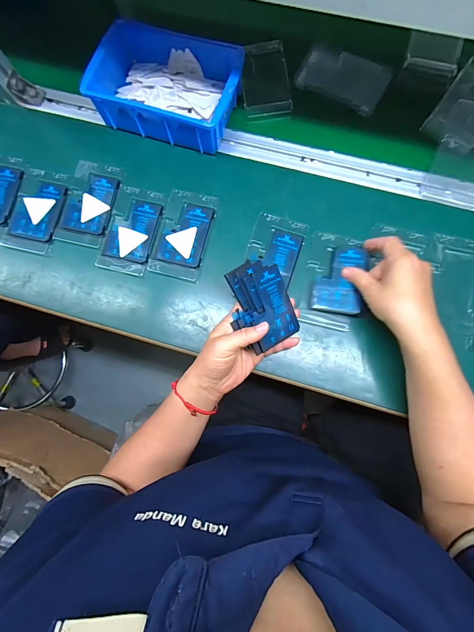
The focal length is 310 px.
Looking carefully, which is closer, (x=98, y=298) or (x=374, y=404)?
(x=374, y=404)

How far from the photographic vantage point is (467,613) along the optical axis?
0.624 ft

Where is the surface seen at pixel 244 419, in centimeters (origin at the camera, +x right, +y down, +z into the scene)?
(1.3, 17.9, 53.3)

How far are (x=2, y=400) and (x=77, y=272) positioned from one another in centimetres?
94.0

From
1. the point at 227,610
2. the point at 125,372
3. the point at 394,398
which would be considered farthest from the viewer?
the point at 125,372

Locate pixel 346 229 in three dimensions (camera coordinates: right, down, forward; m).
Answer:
(0.151, -0.119, 0.425)

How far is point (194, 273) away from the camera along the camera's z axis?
432 mm

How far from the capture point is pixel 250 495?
0.264 meters

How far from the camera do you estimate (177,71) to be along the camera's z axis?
1.492 ft

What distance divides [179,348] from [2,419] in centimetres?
71.1

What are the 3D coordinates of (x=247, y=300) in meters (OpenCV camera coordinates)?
(0.012, -0.019, 0.369)

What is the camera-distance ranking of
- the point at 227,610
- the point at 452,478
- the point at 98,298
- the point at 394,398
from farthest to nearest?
the point at 98,298 → the point at 394,398 → the point at 452,478 → the point at 227,610

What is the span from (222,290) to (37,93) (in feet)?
1.398

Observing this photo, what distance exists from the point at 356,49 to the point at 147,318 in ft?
1.659

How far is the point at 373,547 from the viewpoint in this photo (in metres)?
0.226

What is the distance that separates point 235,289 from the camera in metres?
0.371

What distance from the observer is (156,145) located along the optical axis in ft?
1.511

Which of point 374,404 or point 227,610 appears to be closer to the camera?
point 227,610

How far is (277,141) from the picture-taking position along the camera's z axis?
47.1cm

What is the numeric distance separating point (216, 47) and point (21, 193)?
350 millimetres

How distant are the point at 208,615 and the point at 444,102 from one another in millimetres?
615

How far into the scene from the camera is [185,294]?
433mm

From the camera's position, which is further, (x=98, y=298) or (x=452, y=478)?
(x=98, y=298)
